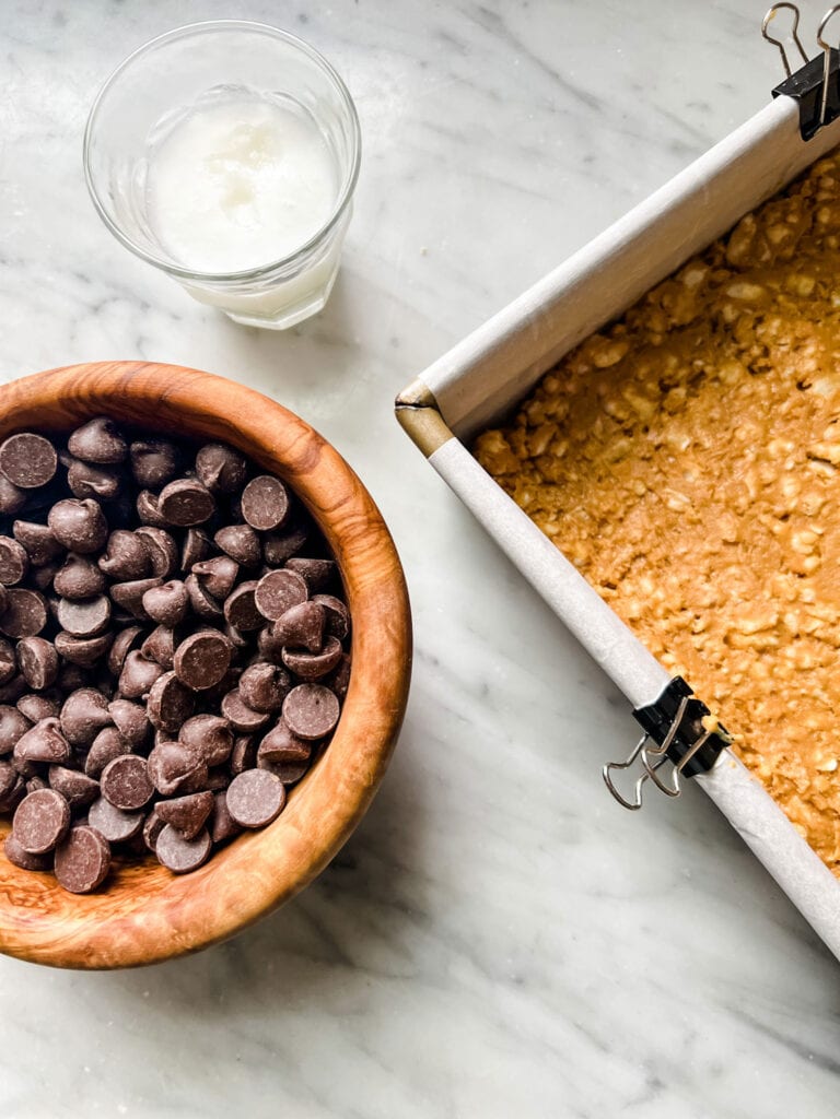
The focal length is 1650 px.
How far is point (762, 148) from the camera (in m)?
0.427
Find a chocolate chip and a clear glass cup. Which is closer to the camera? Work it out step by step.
Chocolate chip: at (82, 860), depth ≈ 41.0 cm
Clear glass cup: at (176, 96), depth ≈ 47.1 cm
Depths: 41.0 < 47.1
Closer to the camera: chocolate chip
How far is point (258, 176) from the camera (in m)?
0.457
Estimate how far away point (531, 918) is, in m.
0.463
